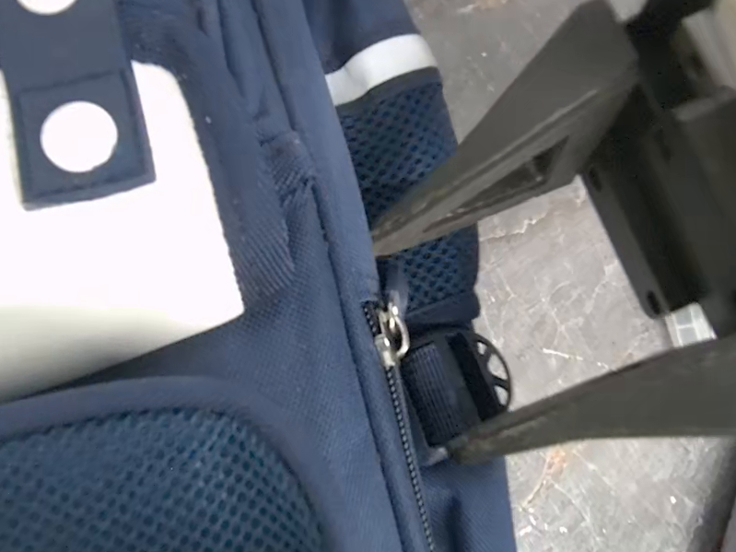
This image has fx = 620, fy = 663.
Prompt: Ranking the point at (x=356, y=122) and the point at (x=109, y=4) by distance from the camera, which comes out farther?
Response: The point at (x=356, y=122).

Prompt: I want to know how far the point at (x=109, y=4) is from the point at (x=476, y=2). I need it in cm.
Response: 21.8 centimetres.

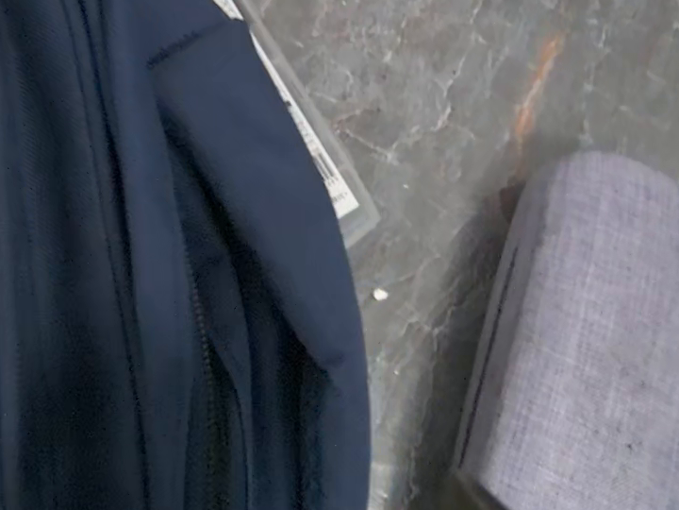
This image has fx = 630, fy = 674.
Prompt: Ranking the point at (x=9, y=195) and the point at (x=507, y=142) by distance from the camera, which comes out farther?
Response: The point at (x=507, y=142).

Prompt: I want to know how far the point at (x=60, y=78) is from the point at (x=58, y=297). I need it in cm.
Response: 5.6 centimetres.

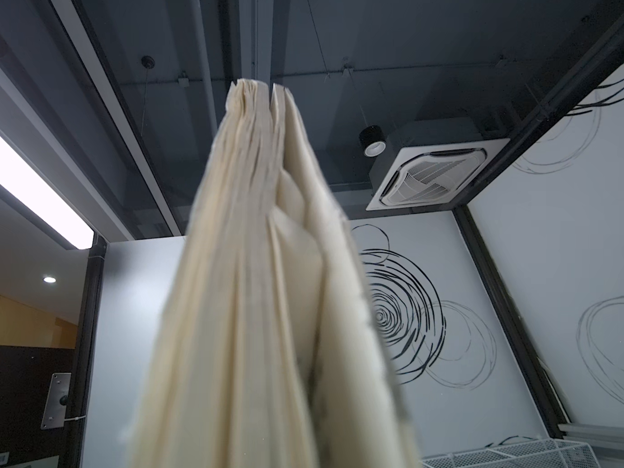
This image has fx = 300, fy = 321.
Prompt: Ranking the point at (x=22, y=39) and the point at (x=428, y=44) by distance from the camera, which comes out farther?
Response: The point at (x=428, y=44).

Prompt: I want to know how far the point at (x=429, y=172) is from the point at (x=223, y=19). I need it in cm.
Response: 210.8 centimetres.

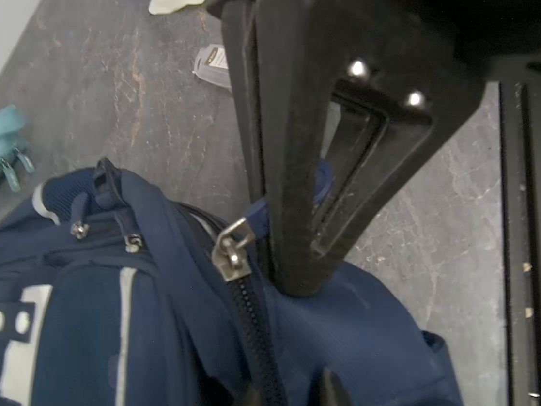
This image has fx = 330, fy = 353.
Prompt: Ranking the point at (x=291, y=394) and the point at (x=493, y=371) by distance from the camera, which comes out farther?
Response: The point at (x=493, y=371).

Prompt: I want to know how far the point at (x=291, y=394) is from the point at (x=280, y=101). I need it in cm.
Response: 7.4 centimetres.

